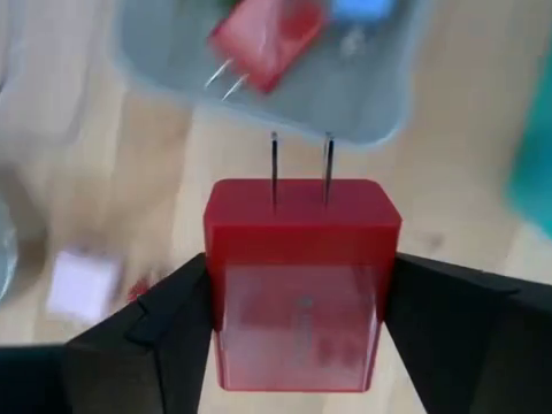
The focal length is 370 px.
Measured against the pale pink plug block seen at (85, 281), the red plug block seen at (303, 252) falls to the right in the image.
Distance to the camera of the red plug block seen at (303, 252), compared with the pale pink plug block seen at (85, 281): closer.
